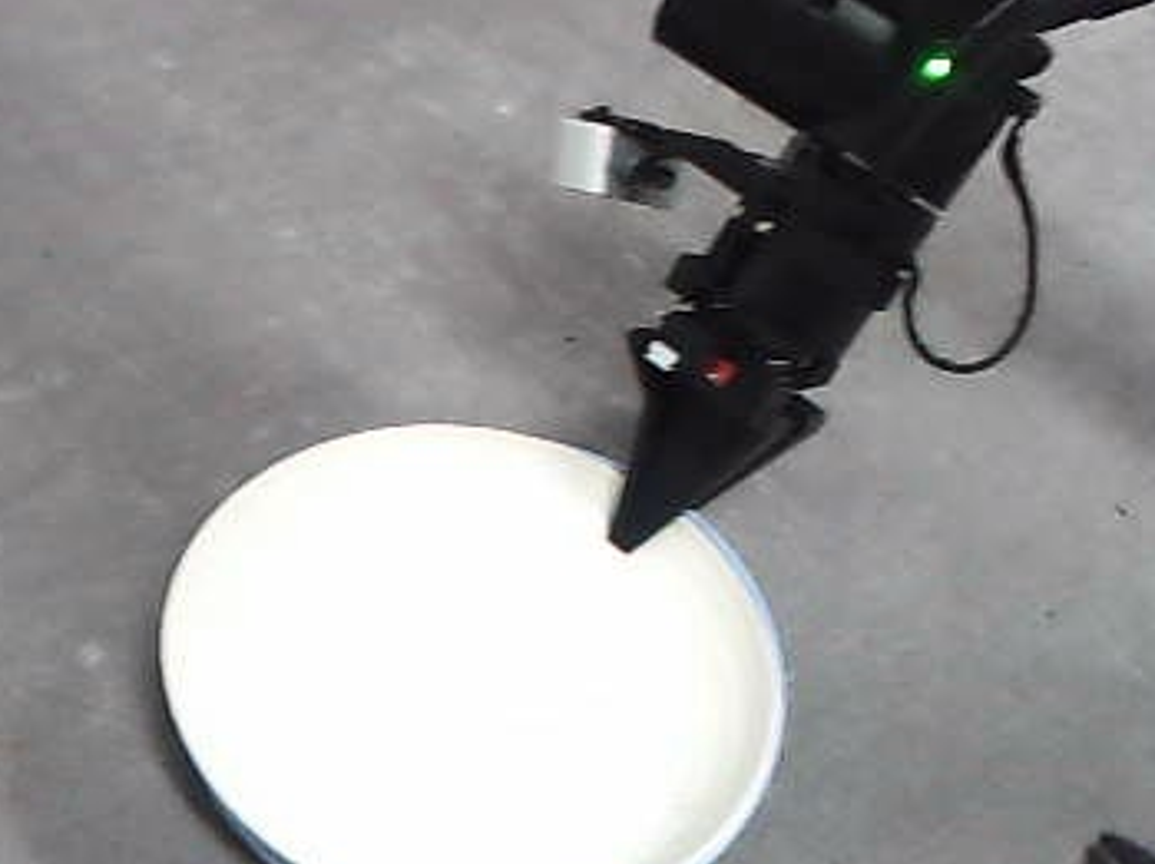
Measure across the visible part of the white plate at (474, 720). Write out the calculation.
True size ≈ 21.0 cm
Opposite edges: (163, 685), (782, 685)
Apparent size = 782 − 163 = 619 px
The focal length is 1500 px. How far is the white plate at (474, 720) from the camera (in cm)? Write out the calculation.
Depth = focal length × true size / apparent size = 1500 × 21.0 / 619 = 50.9 cm
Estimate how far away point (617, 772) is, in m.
0.494
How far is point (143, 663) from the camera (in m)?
0.509
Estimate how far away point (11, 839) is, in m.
0.457
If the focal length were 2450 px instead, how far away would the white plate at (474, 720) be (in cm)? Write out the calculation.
Depth = focal length × true size / apparent size = 2450 × 21.0 / 619 = 83.1 cm
